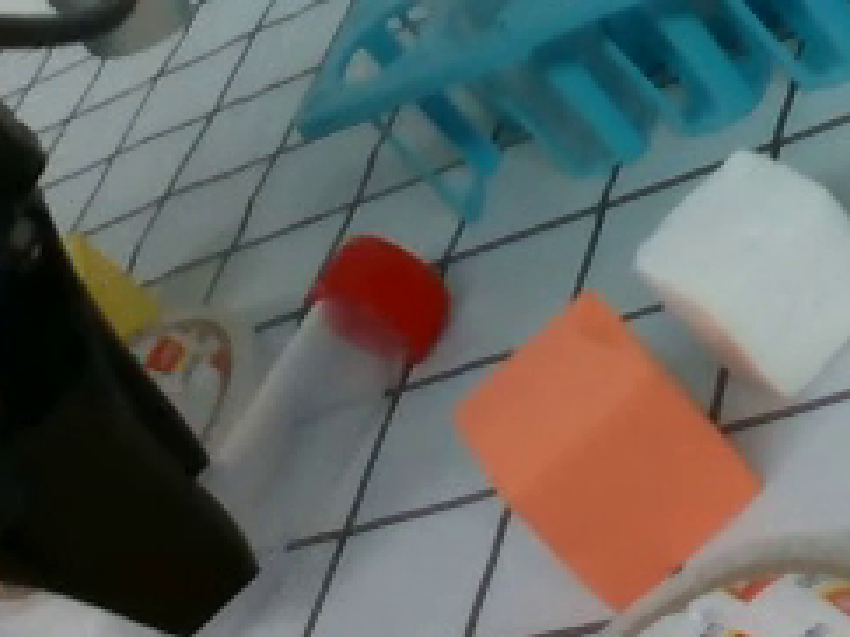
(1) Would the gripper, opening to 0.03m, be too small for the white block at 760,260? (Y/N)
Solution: Y
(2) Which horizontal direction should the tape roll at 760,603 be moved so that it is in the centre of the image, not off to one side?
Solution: Left
